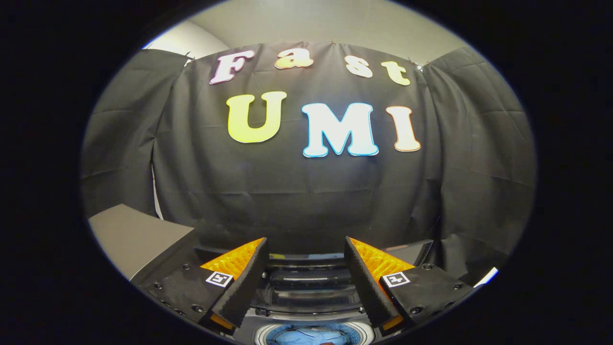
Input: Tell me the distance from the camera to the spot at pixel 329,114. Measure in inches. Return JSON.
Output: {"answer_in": 26.2}
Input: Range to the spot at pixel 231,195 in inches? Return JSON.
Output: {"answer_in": 27.2}
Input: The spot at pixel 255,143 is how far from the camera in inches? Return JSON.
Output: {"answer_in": 27.0}
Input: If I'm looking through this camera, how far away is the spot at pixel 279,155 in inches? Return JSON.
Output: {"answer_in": 27.1}
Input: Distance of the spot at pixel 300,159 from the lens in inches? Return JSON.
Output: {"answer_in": 27.0}
